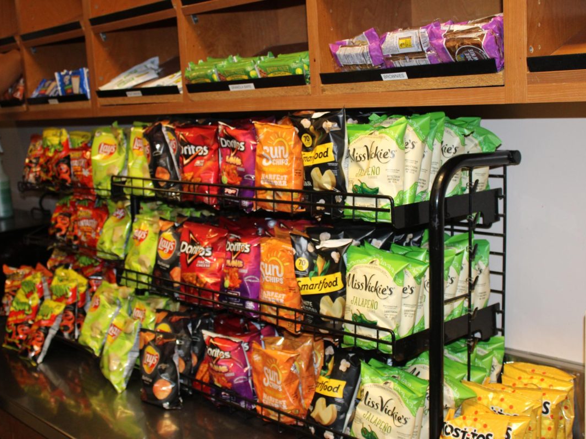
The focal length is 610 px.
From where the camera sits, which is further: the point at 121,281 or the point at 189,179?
the point at 121,281

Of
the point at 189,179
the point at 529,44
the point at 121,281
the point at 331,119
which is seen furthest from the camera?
the point at 121,281

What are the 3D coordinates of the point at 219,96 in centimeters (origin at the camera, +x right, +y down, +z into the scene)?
(-21, -36, 178)

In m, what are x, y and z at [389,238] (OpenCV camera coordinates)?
(0.23, 0.05, 1.48)

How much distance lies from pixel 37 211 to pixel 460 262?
2615 millimetres

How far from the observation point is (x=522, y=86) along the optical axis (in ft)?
3.82

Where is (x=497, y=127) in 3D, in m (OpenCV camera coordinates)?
(0.55, -0.25, 1.65)

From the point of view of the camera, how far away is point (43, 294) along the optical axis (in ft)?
7.65

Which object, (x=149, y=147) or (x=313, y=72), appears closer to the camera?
(x=313, y=72)

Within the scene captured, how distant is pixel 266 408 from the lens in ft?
5.26

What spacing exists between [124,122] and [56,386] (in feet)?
3.93

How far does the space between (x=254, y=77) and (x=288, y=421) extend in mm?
922

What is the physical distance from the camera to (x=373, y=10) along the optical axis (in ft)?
5.26

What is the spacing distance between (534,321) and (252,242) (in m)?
0.78

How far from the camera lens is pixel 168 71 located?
2.16 meters

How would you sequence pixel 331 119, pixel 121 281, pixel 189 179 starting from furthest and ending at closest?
pixel 121 281, pixel 189 179, pixel 331 119

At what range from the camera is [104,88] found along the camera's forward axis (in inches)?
86.1

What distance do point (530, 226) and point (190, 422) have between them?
1071mm

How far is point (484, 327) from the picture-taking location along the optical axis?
5.19ft

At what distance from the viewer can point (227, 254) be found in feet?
5.56

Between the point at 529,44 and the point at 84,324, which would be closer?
the point at 529,44

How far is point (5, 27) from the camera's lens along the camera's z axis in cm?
277

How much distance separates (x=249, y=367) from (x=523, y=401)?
2.34 feet
